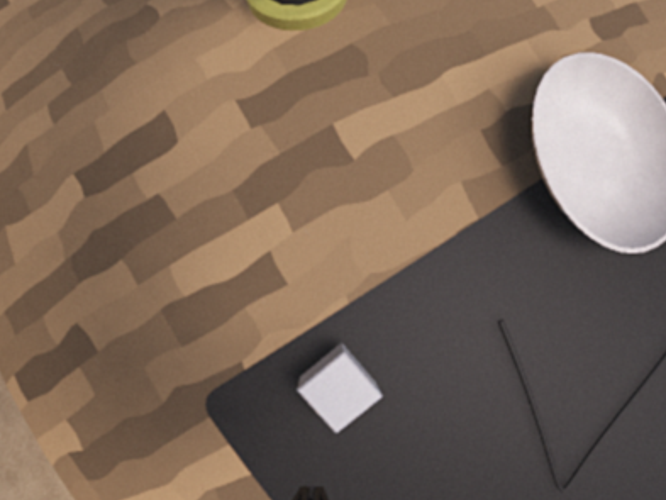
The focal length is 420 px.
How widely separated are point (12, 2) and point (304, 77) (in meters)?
0.376

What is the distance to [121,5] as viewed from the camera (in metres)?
0.335

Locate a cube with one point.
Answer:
(338, 388)

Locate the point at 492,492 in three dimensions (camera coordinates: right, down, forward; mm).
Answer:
(143, 209, 311)

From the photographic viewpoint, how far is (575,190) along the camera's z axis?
0.325m

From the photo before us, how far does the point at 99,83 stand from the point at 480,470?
483 mm

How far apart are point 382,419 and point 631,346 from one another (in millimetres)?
247

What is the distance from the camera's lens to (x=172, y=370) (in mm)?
314

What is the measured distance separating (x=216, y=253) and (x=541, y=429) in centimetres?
31.0

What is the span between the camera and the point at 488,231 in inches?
12.80

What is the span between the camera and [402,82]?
13.09 inches

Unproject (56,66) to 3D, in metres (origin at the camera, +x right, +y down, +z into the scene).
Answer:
(-0.267, -0.189, 0.330)

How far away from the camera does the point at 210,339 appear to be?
0.316m

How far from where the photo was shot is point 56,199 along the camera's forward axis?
12.66 inches

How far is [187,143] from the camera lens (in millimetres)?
326

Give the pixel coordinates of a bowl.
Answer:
(610,151)
